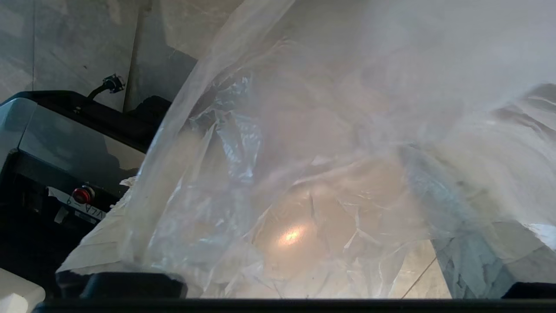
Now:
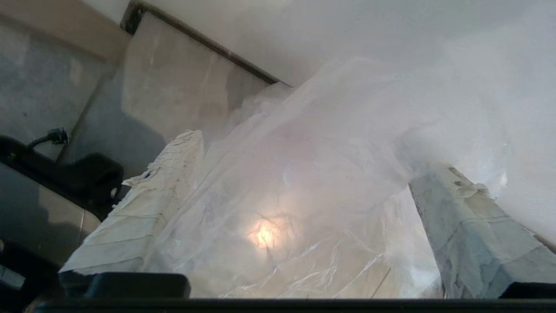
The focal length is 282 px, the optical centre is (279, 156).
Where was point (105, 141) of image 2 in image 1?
[160, 82]
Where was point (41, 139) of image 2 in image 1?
[99, 89]
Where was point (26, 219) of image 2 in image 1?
[103, 168]
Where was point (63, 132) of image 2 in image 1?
[116, 79]
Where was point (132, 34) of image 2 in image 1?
out of view
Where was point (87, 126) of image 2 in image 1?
[140, 69]
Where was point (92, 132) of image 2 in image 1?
[146, 74]
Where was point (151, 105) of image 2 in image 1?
[195, 34]
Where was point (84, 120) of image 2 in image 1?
[135, 63]
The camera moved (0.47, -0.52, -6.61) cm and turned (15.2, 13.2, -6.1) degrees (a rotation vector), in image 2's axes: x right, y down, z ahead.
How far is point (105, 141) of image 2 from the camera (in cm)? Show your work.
In image 1: (160, 82)
Lens distortion: small
Without the rotation = (160, 82) rotated by (-15.2, -13.2, 6.1) degrees = (87, 137)
Disparity in x = 87 − 105 = -18 px
Pixels from centre = 87 − 279 = -192 px
Depth = (focal length × move right − pixels from centre × move ahead) ÷ disparity = (282 × 0.47 − (-192) × (-6.61)) ÷ (-18) = (132.54 − 1269.12) ÷ (-18) = -1136.58 ÷ (-18) = 63.1 cm
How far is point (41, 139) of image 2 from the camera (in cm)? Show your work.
In image 1: (99, 89)
Lens distortion: small
Without the rotation = (99, 89) rotated by (-15.2, -13.2, 6.1) degrees = (6, 134)
Disparity in x = 6 − 41 = -35 px
Pixels from centre = 6 − 279 = -273 px
Depth = (focal length × move right − pixels from centre × move ahead) ÷ disparity = (282 × 0.47 − (-273) × (-6.61)) ÷ (-35) = (132.54 − 1804.53) ÷ (-35) = -1671.99 ÷ (-35) = 47.8 cm
